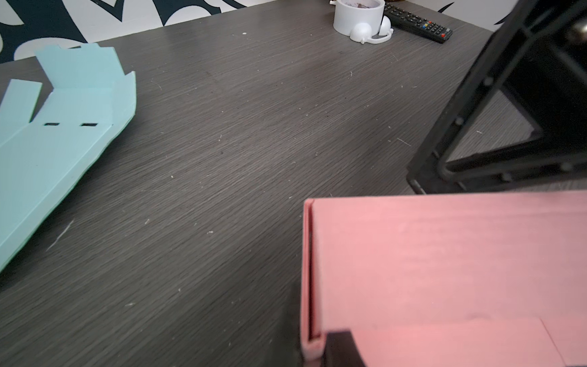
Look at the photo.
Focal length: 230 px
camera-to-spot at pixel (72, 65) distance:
0.256 meters
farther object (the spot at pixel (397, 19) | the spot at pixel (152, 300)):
the spot at pixel (397, 19)
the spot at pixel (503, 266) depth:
0.062 meters
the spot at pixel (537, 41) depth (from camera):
0.069 meters
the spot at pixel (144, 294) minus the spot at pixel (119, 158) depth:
-0.068 meters
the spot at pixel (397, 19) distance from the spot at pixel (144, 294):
0.527 meters
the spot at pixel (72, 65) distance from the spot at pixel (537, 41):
0.382 meters
